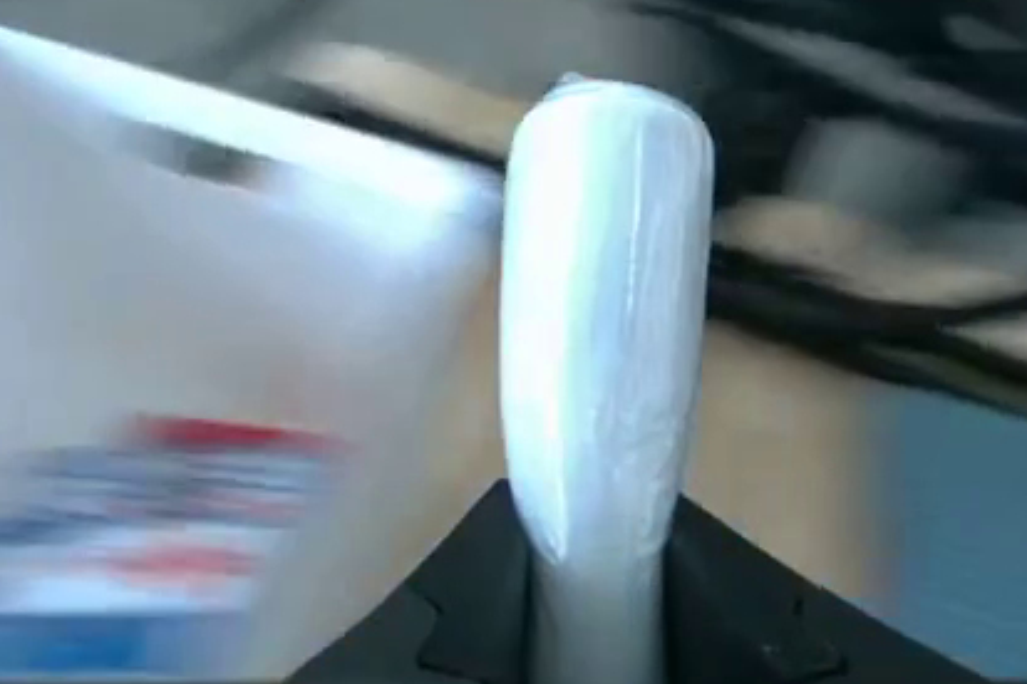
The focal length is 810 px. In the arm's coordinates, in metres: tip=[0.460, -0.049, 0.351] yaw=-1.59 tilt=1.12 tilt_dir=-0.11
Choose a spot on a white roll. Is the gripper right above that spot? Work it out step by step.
White roll: at (606, 318)
Spot straight below the gripper: (584, 519)
Offset right in the image ~ -0.007 m (measured in the arm's xy plane; from this camera angle, the point appears right of the landing spot)
Offset up in the image ~ 0.000 m
Image right, in the arm's axes = (cos(yaw), sin(yaw)) = (cos(-1.59), sin(-1.59)) = (-0.019, -1.000)
Image up, in the arm's axes = (-sin(yaw), cos(yaw)) = (1.000, -0.019)
Move = offset right * image right + offset up * image up = -0.007 * (-0.019, -1.000) + 0.000 * (1.000, -0.019) = (0.000, 0.007) m
New position = tip + move = (0.460, -0.049) + (0.000, 0.007) = (0.460, -0.042) m
Distance to move = sqrt(0.000**2 + 0.007**2) = 0.007 m
Lined up (within 0.02 m)? 0.007 < 0.02, so yes
